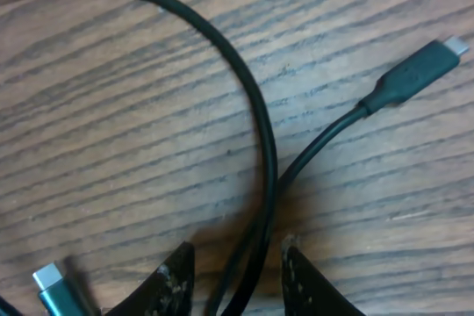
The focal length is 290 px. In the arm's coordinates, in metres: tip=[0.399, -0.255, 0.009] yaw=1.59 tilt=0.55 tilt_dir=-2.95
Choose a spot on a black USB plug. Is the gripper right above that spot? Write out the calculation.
Black USB plug: at (435, 60)
Spot straight below the gripper: (243, 250)
Offset right in the image ≈ 0.068 m
Offset up in the image ≈ 0.070 m
Image right, in the arm's axes = (cos(yaw), sin(yaw)) = (cos(1.59), sin(1.59)) = (-0.019, 1.000)
Image up, in the arm's axes = (-sin(yaw), cos(yaw)) = (-1.000, -0.019)
Move = offset right × image right + offset up × image up = 0.068 × (-0.019, 1.000) + 0.070 × (-1.000, -0.019) = (-0.071, 0.067) m
Goal = tip + move = (0.399, -0.255) + (-0.071, 0.067) = (0.328, -0.188) m
Length of the move = √((-0.071)² + 0.067²) = 0.098 m
Lined up (within 0.02 m)? 0.098 ≥ 0.02, so no
